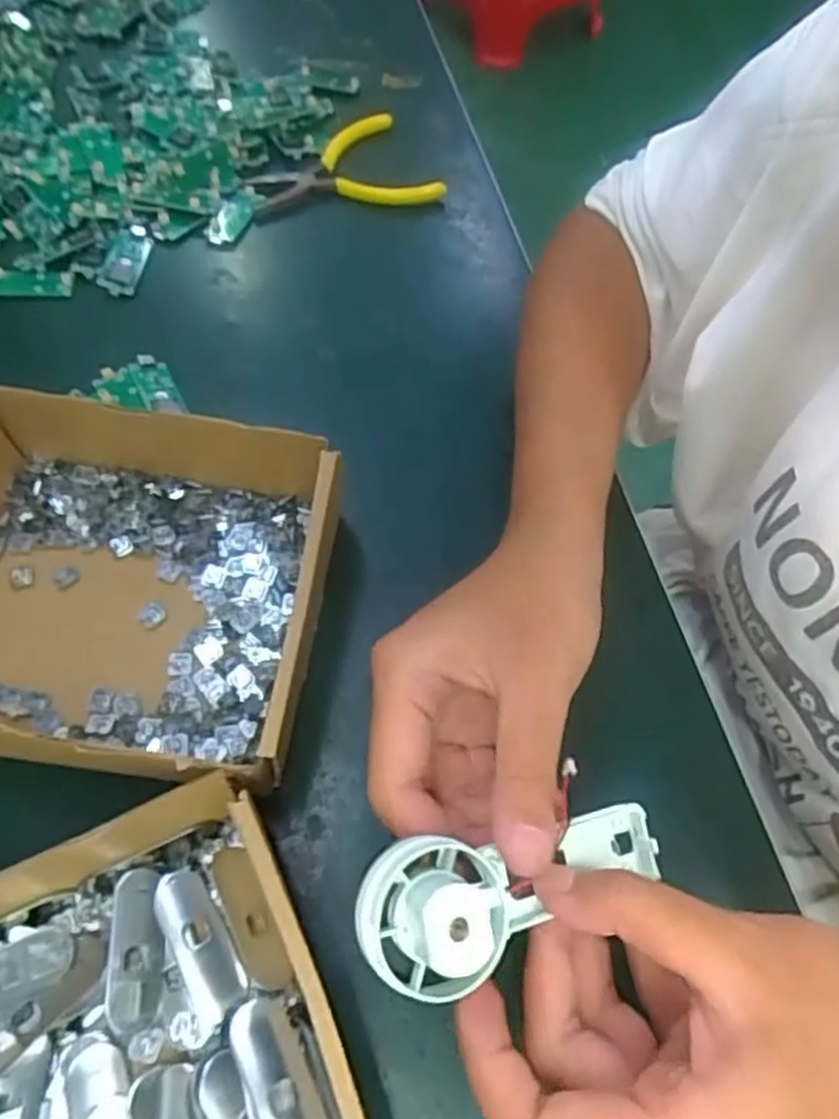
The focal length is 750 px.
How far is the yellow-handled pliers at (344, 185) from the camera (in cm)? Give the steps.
Edge pixels: (260, 201), (448, 190)
Physical span across the line of sight: about 12.1 cm
Span in pixels = sqrt((448 - 260)^2 + (201 - 190)^2) = 188 px
Depth = focal length * physical span / span in pixels = 750 * 12.1 / 188 = 48.3 cm
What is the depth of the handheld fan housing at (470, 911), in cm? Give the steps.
Edge pixels: (370, 967), (639, 804)
Physical span across the line of sight: about 9.1 cm
Span in pixels = sqrt((639 - 370)^2 + (967 - 804)^2) = 315 px
Depth = focal length * physical span / span in pixels = 750 * 9.1 / 315 = 21.7 cm
